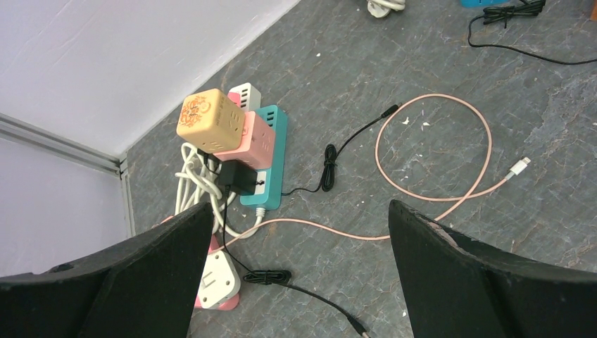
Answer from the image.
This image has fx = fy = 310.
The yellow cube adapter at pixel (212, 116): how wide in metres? 0.074
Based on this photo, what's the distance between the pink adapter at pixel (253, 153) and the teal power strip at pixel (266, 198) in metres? 0.066
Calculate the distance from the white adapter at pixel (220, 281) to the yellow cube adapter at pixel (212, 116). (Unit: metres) 0.206
